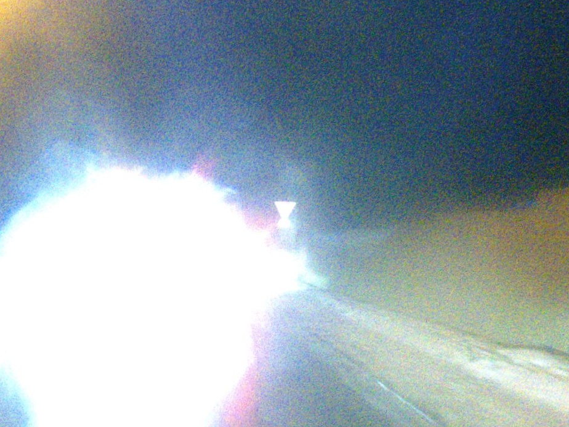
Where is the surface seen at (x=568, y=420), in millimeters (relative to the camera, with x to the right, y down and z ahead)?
(2492, 1741, 8837)

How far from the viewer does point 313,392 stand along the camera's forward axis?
36.0 ft

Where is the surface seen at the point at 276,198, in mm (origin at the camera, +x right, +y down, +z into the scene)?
(-331, -603, 40504)

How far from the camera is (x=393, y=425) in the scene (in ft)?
29.8

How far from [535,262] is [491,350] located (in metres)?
1.45

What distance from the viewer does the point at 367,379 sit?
38.5 feet

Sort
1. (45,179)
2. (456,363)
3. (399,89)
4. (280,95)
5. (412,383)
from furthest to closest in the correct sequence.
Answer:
(399,89) > (280,95) > (45,179) > (456,363) > (412,383)

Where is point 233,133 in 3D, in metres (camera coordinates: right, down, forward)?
(-2.09, -3.07, 40.28)

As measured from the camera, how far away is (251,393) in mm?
10780

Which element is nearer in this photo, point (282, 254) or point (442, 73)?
point (282, 254)

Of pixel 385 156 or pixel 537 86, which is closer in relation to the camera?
pixel 537 86

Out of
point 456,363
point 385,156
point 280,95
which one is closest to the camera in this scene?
point 456,363

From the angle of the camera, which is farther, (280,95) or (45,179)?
(280,95)

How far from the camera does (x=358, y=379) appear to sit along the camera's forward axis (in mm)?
11987

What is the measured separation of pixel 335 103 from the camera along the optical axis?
2062 inches

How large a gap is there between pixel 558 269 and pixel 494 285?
299cm

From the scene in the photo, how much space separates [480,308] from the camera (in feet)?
55.6

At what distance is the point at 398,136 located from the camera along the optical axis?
177 ft

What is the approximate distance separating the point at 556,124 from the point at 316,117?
12811 mm

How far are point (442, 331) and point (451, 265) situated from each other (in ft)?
7.25

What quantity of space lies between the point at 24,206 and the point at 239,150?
8.89 meters

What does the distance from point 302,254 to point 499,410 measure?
3092 centimetres

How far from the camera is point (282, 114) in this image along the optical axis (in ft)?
132
